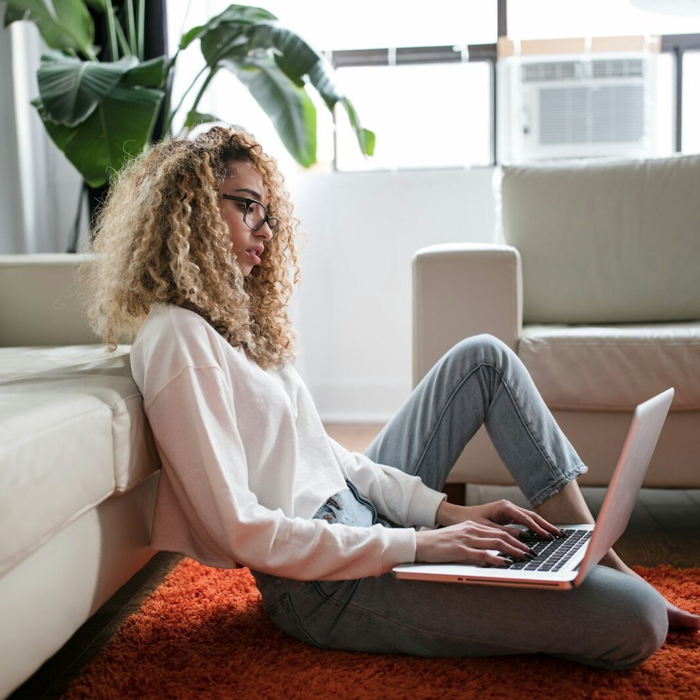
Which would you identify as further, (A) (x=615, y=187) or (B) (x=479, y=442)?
(A) (x=615, y=187)

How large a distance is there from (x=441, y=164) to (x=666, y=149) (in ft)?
2.99

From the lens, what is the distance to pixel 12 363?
1.41 m

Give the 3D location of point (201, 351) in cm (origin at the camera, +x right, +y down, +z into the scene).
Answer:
(-18, 0, 101)

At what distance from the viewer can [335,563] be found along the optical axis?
1010 mm

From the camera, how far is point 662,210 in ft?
7.39

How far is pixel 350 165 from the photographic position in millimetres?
3488

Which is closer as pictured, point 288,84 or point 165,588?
point 165,588

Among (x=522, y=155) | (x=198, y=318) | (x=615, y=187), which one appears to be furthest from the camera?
(x=522, y=155)

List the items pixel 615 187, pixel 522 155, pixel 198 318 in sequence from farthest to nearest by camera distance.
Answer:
pixel 522 155
pixel 615 187
pixel 198 318

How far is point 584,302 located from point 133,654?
152cm

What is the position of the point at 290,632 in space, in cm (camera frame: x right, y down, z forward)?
(-9, 40, 117)

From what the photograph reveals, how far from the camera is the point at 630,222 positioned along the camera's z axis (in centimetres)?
226

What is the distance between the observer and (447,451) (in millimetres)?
1348

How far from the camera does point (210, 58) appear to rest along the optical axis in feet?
8.88

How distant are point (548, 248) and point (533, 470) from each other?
45.3 inches

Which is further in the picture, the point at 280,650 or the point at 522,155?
the point at 522,155

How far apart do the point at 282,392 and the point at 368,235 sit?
2.35 metres

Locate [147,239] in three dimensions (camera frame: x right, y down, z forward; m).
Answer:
(-0.28, -0.15, 1.12)

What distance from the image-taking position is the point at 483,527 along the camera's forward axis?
3.49ft

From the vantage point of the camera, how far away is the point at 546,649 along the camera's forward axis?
1.07 m

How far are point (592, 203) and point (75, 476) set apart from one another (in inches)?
69.7

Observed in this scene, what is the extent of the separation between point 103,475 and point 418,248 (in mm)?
2574
